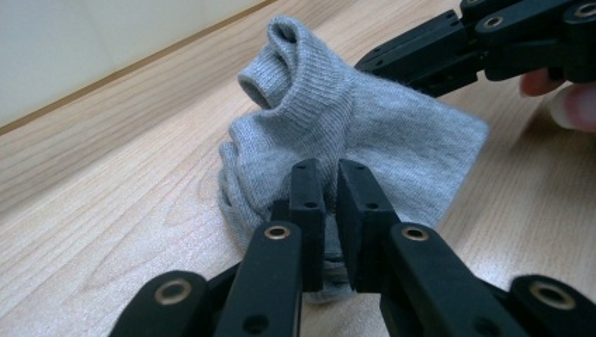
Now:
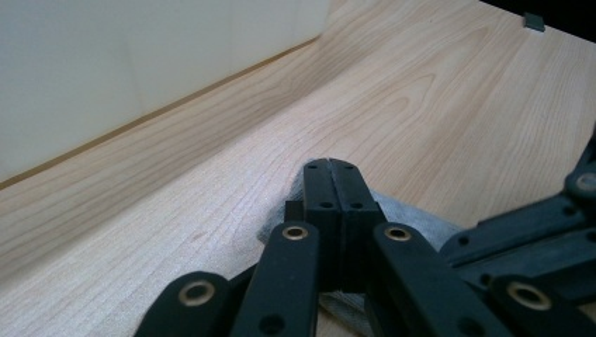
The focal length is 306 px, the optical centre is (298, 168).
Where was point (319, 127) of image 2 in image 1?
hidden
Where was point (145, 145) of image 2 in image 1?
[118, 100]
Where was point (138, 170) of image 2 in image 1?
[110, 124]
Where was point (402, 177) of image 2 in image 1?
hidden
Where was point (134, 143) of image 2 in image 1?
[107, 99]
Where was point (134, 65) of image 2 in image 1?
[93, 15]
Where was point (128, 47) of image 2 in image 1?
out of view
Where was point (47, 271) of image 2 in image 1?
[19, 218]
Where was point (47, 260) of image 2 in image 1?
[19, 208]
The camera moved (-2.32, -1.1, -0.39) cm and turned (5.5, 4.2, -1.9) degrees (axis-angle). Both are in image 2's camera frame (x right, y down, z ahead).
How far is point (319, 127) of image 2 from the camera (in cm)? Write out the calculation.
Match in image 1: hidden, so can't triangulate
Depth: about 17.6 cm
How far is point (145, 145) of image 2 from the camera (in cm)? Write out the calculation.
Match in image 1: (118, 100)
Lens distortion: small
With the camera's turn undone = (118, 100) rotated by (-5.5, -4.2, 1.9) degrees = (92, 121)
Shift in x = 92 - 145 = -53 px
Pixels from centre = 92 - 298 = -206 px
Depth = (focal length * move right - pixels from centre * move ahead) / shift = (306 * (-2.32) - (-206) * (-0.39)) / (-53) = (-709.92 - 80.34) / (-53) = -790.26 / (-53) = 14.9 cm
